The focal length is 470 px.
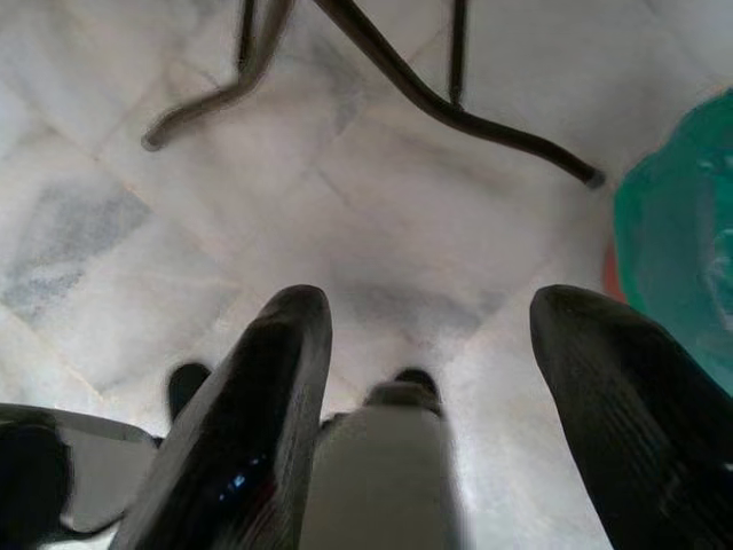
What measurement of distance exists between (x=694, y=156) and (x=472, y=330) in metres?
0.326

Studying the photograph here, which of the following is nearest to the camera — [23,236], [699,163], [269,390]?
[269,390]

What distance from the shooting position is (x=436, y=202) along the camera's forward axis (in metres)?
0.635

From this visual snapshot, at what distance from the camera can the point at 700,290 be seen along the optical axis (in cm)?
34.0

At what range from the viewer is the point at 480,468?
0.592 meters

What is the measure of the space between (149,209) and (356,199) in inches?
12.00

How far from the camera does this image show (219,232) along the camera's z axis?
65.9 centimetres

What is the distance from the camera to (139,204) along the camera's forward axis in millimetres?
676

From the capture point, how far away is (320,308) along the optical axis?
3.59 inches

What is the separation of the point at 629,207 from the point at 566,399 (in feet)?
1.330

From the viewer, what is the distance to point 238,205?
0.661 m

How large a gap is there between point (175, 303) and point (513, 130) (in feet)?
1.638

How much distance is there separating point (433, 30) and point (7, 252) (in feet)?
2.324

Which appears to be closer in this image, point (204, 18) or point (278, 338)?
point (278, 338)

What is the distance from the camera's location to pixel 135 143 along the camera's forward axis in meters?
0.689

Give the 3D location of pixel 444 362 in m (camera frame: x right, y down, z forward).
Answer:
(0.101, 0.121, 0.612)

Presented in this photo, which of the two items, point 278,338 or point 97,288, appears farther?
point 97,288

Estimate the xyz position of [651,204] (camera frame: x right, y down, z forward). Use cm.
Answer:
(24.1, -5.7, 39.4)

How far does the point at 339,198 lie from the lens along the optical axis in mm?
648

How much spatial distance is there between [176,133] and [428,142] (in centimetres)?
37.1

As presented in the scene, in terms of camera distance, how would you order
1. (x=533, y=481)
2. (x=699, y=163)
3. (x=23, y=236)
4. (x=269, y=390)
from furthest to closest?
(x=23, y=236) > (x=533, y=481) > (x=699, y=163) > (x=269, y=390)

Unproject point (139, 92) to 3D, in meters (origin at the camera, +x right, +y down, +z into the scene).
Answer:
(-0.350, -0.272, 0.701)
